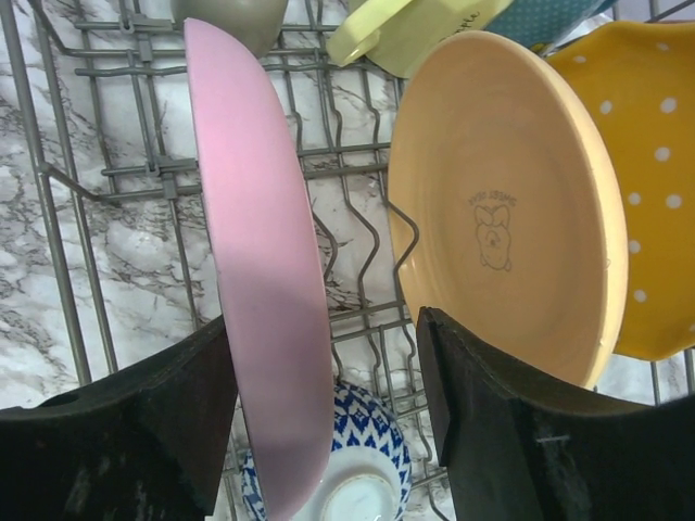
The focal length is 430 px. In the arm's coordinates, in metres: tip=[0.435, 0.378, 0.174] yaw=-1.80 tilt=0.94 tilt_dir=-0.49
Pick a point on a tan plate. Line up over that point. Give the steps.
Tan plate: at (503, 176)
Spot straight below the gripper: (271, 299)
Error right in the picture ≈ 0.100 m
Error up in the picture ≈ 0.064 m
Picture right, in the arm's axes = (cos(yaw), sin(yaw)) = (cos(-1.80), sin(-1.80)) = (-0.227, -0.974)
Picture up, in the arm's axes = (-sin(yaw), cos(yaw)) = (0.974, -0.227)
Move = error right × picture right + error up × picture up = 0.100 × (-0.227, -0.974) + 0.064 × (0.974, -0.227) = (0.040, -0.112) m
New position = tip + move = (0.435, 0.378) + (0.040, -0.112) = (0.475, 0.266) m
Distance to move = √(0.040² + (-0.112)²) = 0.119 m
Already lined up (within 0.02 m)? 0.119 ≥ 0.02, so no
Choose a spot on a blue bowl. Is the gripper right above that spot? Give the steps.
Blue bowl: at (365, 482)
Spot straight below the gripper: (271, 299)
Error right in the picture ≈ 0.045 m
Error up in the picture ≈ -0.106 m
Picture right, in the arm's axes = (cos(yaw), sin(yaw)) = (cos(-1.80), sin(-1.80)) = (-0.227, -0.974)
Picture up, in the arm's axes = (-sin(yaw), cos(yaw)) = (0.974, -0.227)
Move = error right × picture right + error up × picture up = 0.045 × (-0.227, -0.974) + (-0.106) × (0.974, -0.227) = (-0.113, -0.020) m
New position = tip + move = (0.435, 0.378) + (-0.113, -0.020) = (0.322, 0.358) m
Distance to move = √((-0.113)² + (-0.020)²) = 0.115 m
Lined up (within 0.02 m)? 0.115 ≥ 0.02, so no
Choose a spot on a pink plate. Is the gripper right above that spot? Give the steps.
Pink plate: at (256, 203)
Spot straight below the gripper: (271, 299)
Error right in the picture ≈ -0.031 m
Error up in the picture ≈ 0.034 m
Picture right, in the arm's axes = (cos(yaw), sin(yaw)) = (cos(-1.80), sin(-1.80)) = (-0.227, -0.974)
Picture up, in the arm's axes = (-sin(yaw), cos(yaw)) = (0.974, -0.227)
Move = error right × picture right + error up × picture up = -0.031 × (-0.227, -0.974) + 0.034 × (0.974, -0.227) = (0.040, 0.022) m
New position = tip + move = (0.435, 0.378) + (0.040, 0.022) = (0.475, 0.400) m
Distance to move = √(0.040² + 0.022²) = 0.046 m
Lined up (within 0.02 m)? 0.046 ≥ 0.02, so no
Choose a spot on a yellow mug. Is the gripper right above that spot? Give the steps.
Yellow mug: at (396, 33)
Spot straight below the gripper: (271, 299)
Error right in the picture ≈ 0.072 m
Error up in the picture ≈ 0.168 m
Picture right, in the arm's axes = (cos(yaw), sin(yaw)) = (cos(-1.80), sin(-1.80)) = (-0.227, -0.974)
Picture up, in the arm's axes = (-sin(yaw), cos(yaw)) = (0.974, -0.227)
Move = error right × picture right + error up × picture up = 0.072 × (-0.227, -0.974) + 0.168 × (0.974, -0.227) = (0.147, -0.108) m
New position = tip + move = (0.435, 0.378) + (0.147, -0.108) = (0.582, 0.270) m
Distance to move = √(0.147² + (-0.108)²) = 0.182 m
Lined up (within 0.02 m)? 0.182 ≥ 0.02, so no
